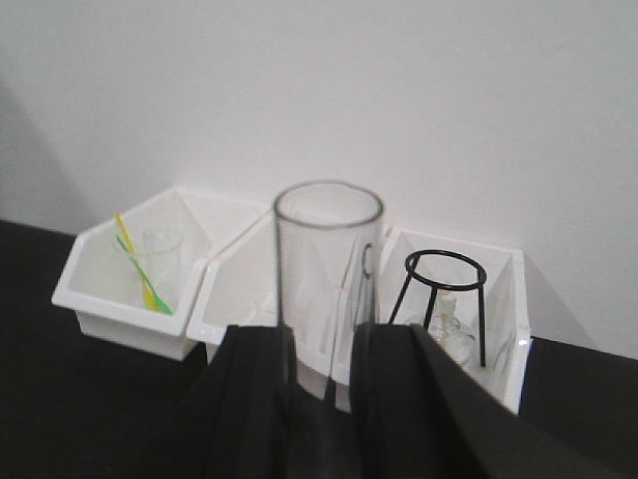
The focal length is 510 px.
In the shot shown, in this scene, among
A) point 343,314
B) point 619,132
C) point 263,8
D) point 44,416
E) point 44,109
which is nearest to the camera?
point 343,314

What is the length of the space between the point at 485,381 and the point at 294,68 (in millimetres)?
418

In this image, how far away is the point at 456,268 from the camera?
1.844ft

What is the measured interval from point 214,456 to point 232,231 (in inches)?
25.31

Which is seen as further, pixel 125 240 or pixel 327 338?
pixel 125 240

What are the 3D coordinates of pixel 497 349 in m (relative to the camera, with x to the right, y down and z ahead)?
(0.193, 0.119, 0.558)

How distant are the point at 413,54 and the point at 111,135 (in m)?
0.438

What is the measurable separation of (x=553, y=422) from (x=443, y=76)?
38.2 cm

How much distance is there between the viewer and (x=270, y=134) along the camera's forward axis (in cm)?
66.0

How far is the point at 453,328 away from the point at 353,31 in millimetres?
348

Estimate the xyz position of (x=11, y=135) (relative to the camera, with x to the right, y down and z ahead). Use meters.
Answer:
(-0.468, -0.159, 0.789)

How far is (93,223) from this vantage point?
2.658 feet

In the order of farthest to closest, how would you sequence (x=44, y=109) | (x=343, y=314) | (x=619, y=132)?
(x=44, y=109) → (x=619, y=132) → (x=343, y=314)

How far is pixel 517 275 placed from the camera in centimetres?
56.7

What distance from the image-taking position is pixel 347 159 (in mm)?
642

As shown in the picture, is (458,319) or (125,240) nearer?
(458,319)

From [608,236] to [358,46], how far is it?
0.358m

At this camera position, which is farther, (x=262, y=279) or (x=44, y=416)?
(x=262, y=279)

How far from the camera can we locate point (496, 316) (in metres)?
0.578

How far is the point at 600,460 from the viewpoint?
483 mm

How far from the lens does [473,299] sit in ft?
1.813

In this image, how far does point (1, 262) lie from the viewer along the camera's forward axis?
29.12 inches

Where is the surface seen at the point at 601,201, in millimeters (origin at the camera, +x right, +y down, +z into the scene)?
(315, -42, 573)
